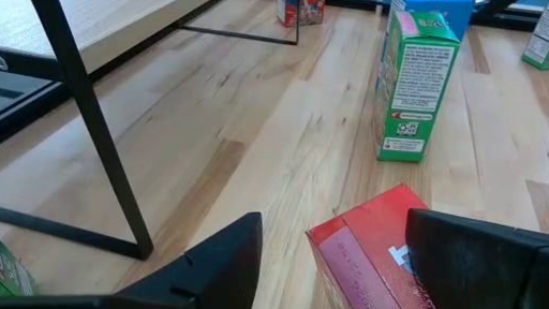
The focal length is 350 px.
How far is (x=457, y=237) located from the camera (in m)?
0.075

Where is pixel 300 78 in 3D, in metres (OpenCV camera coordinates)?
(0.036, -0.100, 0.464)

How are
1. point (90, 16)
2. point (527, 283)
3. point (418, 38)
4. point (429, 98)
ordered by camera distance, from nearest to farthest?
point (527, 283) < point (90, 16) < point (418, 38) < point (429, 98)

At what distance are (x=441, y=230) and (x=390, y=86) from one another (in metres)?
0.231

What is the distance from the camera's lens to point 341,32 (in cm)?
59.4

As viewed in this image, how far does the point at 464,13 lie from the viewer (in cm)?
34.5

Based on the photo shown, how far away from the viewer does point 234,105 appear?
412 mm

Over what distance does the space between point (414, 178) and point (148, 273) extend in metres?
0.236

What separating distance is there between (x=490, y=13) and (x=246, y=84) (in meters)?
0.510

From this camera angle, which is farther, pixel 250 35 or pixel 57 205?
pixel 250 35

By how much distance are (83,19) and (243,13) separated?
1.668 feet

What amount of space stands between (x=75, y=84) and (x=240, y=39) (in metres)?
0.432

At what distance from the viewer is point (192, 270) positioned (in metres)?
0.067

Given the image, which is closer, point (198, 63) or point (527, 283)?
point (527, 283)

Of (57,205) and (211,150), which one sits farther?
(211,150)

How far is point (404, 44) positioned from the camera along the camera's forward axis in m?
0.259

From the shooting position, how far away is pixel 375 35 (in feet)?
1.929

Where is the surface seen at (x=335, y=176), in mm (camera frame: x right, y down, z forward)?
(56, 20, 317)

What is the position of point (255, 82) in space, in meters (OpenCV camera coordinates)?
(-0.023, -0.093, 0.457)

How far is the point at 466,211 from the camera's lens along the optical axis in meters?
0.281

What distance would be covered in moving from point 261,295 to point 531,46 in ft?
1.821

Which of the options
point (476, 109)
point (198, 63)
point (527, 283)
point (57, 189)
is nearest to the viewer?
point (527, 283)

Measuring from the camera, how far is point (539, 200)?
0.957 ft
